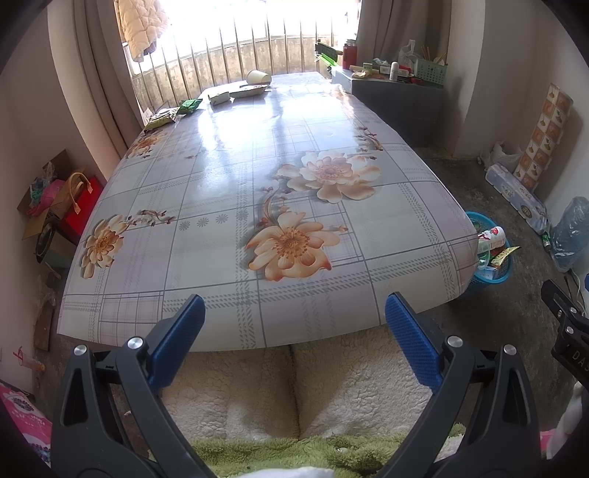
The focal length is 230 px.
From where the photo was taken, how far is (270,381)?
19.3 cm

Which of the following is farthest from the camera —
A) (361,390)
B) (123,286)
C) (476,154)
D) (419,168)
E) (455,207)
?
(476,154)

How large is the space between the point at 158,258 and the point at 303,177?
8.10 inches

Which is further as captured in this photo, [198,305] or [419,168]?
[419,168]

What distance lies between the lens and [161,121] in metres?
0.475

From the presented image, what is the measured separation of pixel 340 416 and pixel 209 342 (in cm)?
13.8

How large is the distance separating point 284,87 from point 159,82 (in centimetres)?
203.8

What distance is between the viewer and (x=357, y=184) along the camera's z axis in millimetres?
272

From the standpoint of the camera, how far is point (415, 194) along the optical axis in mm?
253

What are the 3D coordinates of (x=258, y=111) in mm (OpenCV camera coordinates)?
(-84, -275, 451)

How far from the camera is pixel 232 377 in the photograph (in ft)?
0.593

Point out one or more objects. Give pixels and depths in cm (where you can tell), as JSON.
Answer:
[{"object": "basket", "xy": [491, 253]}, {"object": "table", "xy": [228, 191], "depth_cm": 28.3}, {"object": "crumpled carton", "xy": [219, 97], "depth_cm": 50.6}, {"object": "tipped paper cup", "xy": [259, 77], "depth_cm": 71.4}]

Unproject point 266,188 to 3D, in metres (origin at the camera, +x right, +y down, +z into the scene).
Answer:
(-0.037, -0.058, 0.280)

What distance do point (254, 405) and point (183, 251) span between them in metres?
0.178

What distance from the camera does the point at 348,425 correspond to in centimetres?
14.6

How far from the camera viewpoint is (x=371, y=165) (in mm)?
293

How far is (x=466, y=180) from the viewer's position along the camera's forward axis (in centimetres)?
98.3

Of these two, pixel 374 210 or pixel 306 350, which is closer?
pixel 306 350
